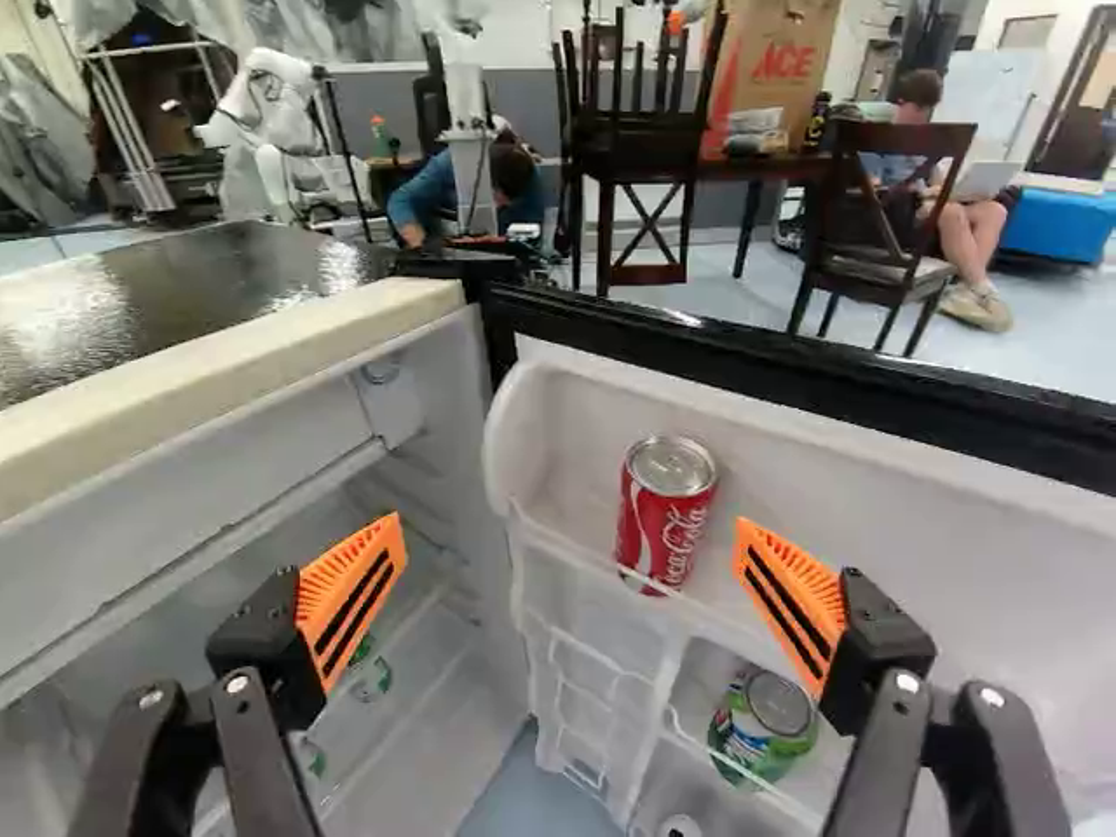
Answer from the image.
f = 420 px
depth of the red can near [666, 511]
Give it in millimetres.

237 mm

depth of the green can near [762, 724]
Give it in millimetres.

303 mm

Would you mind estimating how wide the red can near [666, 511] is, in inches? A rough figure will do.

2 in

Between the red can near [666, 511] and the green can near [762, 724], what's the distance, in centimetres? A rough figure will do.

20 cm

